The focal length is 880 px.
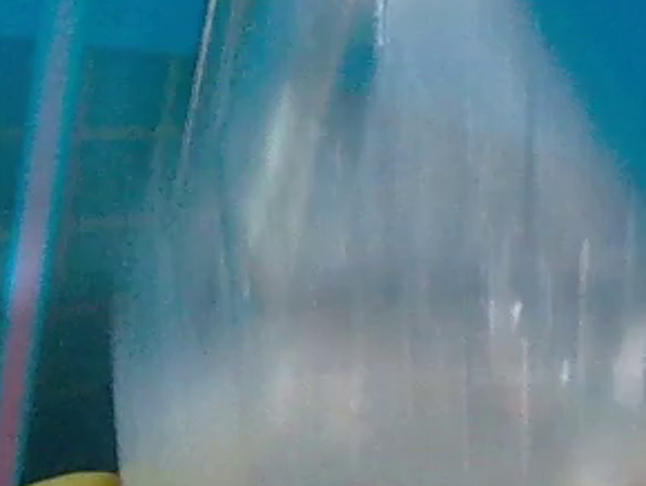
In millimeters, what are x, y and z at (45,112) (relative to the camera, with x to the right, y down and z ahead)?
(-92, -44, 305)

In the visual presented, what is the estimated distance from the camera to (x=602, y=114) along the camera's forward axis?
0.929ft

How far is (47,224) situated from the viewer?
1.056 feet

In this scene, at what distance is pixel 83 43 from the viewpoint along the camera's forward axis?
0.998 feet

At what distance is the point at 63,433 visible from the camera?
0.365 metres

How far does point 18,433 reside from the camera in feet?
1.144

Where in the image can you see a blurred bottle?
(422,319)

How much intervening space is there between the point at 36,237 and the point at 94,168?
31 millimetres

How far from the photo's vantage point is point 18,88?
0.294 meters

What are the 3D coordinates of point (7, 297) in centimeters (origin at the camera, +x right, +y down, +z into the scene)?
(-10.8, 1.8, 32.2)

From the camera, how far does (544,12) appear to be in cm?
29.0

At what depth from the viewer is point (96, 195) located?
33.4 centimetres
